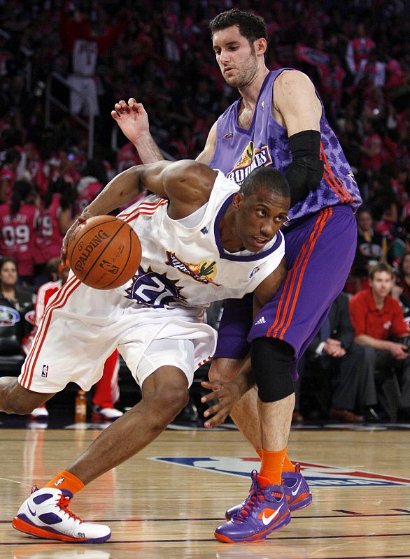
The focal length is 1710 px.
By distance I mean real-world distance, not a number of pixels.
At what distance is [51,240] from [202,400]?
11.8m

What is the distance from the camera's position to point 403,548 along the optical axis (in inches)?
229

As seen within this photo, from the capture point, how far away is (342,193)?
6.96 meters

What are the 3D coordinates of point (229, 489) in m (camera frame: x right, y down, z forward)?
(0.12, 1.03, 8.37)

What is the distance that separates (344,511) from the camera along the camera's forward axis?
731 cm

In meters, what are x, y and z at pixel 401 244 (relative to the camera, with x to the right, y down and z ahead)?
(2.32, -0.41, 20.23)

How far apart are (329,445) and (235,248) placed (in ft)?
20.8

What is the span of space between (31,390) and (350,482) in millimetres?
2740

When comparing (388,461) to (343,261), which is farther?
(388,461)

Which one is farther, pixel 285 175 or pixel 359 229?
pixel 359 229

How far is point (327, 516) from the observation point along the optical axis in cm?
710

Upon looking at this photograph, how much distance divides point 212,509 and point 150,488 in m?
1.11

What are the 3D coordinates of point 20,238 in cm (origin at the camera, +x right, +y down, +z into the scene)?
(-187, -42, 1741)

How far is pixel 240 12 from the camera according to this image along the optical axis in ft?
23.6

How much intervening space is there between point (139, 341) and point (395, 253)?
13.8 meters

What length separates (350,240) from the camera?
6.86m

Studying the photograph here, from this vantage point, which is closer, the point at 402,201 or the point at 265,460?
the point at 265,460

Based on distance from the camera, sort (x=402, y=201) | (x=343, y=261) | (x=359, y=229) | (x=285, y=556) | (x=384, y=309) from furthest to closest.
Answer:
(x=402, y=201)
(x=359, y=229)
(x=384, y=309)
(x=343, y=261)
(x=285, y=556)

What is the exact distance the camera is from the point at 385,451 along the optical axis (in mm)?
11914

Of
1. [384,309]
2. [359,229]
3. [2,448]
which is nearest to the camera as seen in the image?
[2,448]

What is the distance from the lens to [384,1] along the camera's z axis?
36.1m

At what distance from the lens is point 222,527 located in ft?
19.9

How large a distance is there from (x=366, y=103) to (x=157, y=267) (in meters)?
23.6
